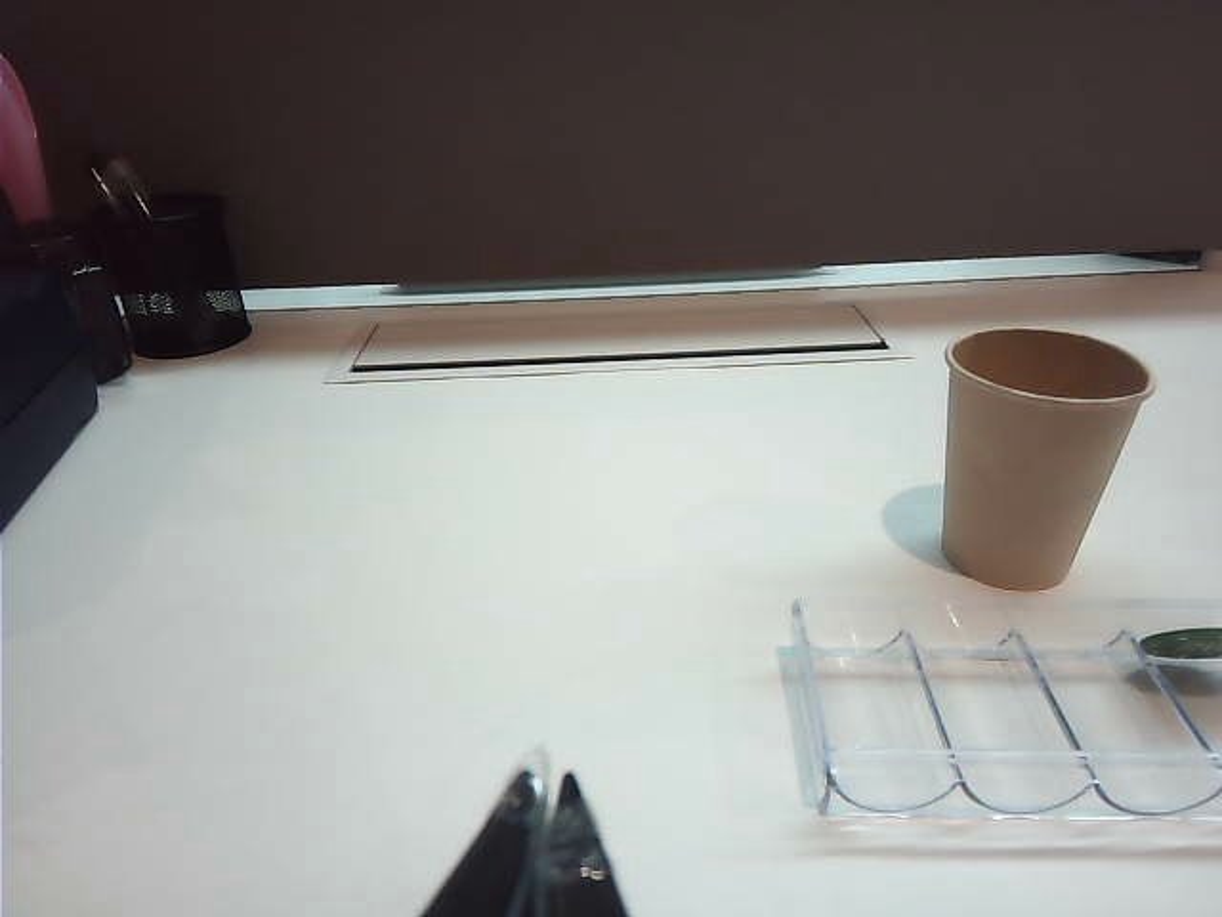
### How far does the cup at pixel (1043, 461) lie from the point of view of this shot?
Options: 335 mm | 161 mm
335 mm

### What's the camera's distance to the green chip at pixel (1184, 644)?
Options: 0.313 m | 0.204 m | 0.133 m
0.313 m

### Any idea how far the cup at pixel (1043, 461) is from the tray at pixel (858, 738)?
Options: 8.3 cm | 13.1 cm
13.1 cm

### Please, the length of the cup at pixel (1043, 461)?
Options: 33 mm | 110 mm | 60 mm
110 mm

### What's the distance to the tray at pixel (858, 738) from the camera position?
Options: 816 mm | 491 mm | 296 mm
296 mm

